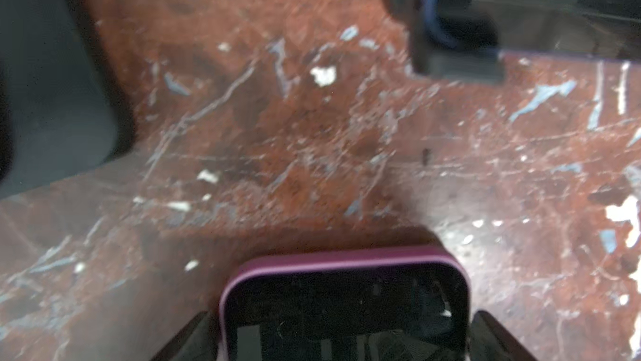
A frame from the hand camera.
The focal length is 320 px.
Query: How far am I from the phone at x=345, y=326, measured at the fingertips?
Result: Estimated at 0.8 centimeters.
